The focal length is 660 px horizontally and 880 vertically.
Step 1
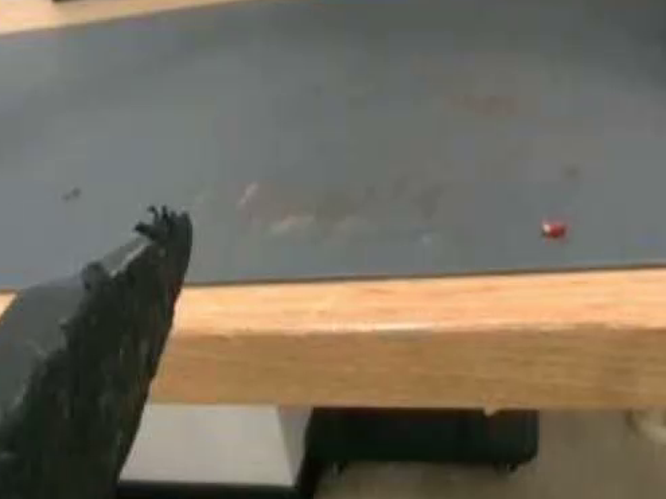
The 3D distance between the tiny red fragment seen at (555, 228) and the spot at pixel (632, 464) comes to 1.06 metres.
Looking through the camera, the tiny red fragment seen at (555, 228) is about 0.23 metres away.
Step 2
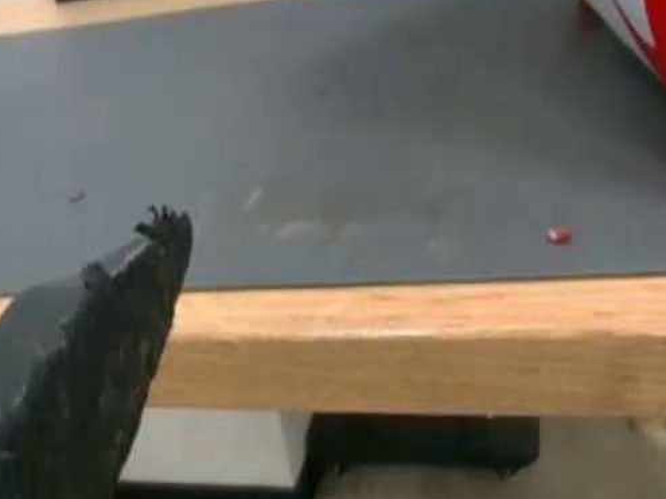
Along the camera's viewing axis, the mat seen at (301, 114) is 0.37 metres out.
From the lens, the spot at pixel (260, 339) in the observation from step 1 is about 0.24 metres away.
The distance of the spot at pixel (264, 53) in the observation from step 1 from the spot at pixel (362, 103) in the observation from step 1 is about 0.13 metres.
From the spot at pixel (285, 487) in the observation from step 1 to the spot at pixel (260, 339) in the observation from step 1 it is 1.07 metres.
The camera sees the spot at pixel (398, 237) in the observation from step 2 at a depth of 0.26 metres.
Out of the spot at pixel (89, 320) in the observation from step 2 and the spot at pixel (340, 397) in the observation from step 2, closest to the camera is the spot at pixel (89, 320) in the observation from step 2.
